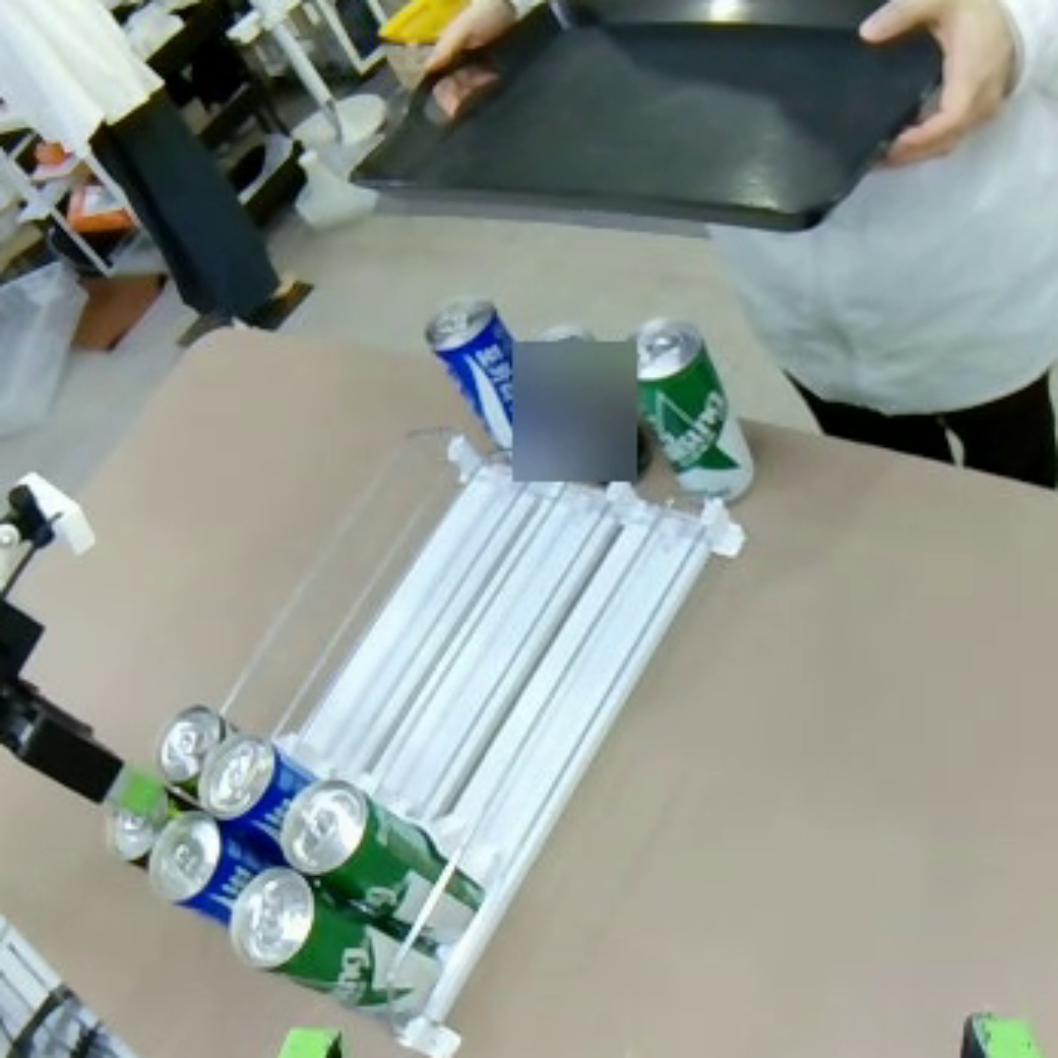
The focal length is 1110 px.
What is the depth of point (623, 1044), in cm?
58.6
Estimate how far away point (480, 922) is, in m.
0.640
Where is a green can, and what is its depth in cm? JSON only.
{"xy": [684, 397], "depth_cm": 64.6}
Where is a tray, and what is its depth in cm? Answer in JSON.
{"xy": [724, 105], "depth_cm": 62.2}
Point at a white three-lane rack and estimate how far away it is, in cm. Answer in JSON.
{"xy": [492, 611], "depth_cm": 74.6}
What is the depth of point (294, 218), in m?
2.920
